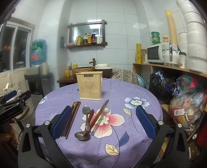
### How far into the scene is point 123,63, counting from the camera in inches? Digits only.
58.0

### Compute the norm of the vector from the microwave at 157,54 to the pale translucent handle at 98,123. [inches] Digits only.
39.9

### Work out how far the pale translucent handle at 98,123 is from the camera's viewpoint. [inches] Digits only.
10.4

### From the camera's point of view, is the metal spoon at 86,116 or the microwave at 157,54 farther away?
microwave

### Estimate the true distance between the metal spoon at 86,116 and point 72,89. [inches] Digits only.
15.7

